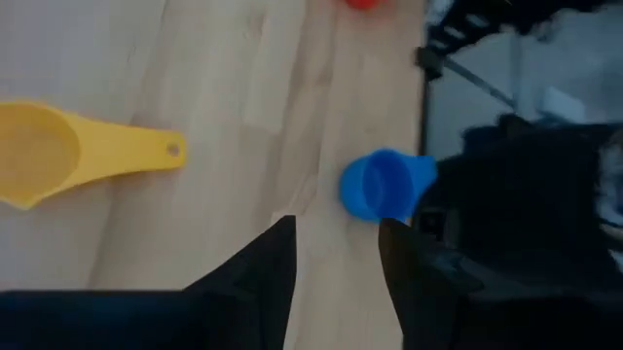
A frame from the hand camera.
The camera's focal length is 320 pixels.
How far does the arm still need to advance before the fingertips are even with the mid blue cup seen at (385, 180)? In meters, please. About 0.258m, forward only.
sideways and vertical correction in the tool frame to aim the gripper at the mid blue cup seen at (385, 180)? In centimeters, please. Move 7.5cm right and 7.6cm down.
